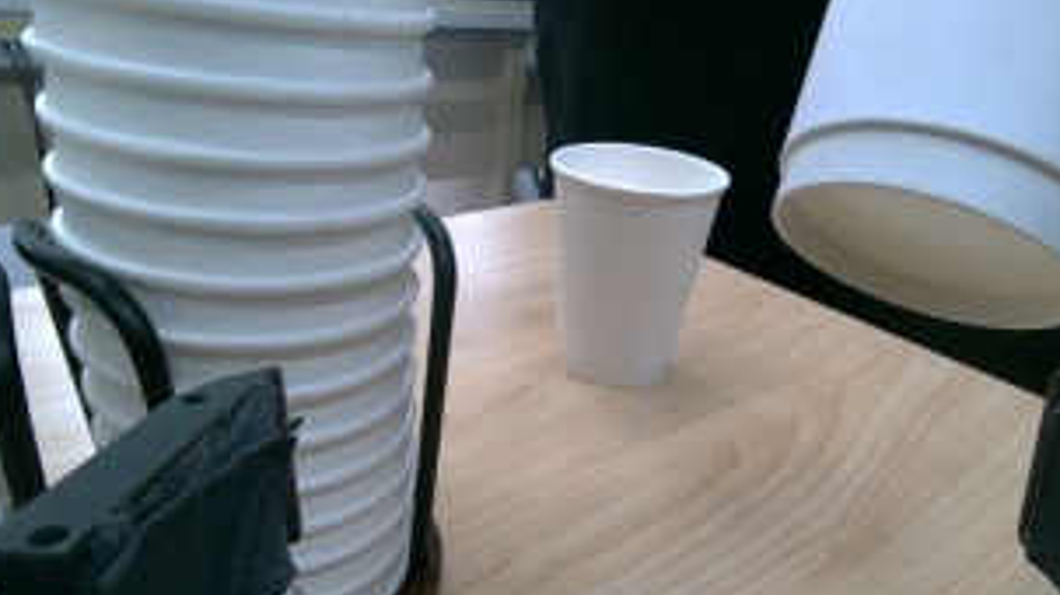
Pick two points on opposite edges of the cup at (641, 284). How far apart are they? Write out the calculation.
Actual size ≈ 12.9 cm
Edge pixels: (641, 148), (641, 386)
Apparent size = 386 − 148 = 238 px
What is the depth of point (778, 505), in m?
0.326
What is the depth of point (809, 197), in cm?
13.8
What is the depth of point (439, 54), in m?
1.794
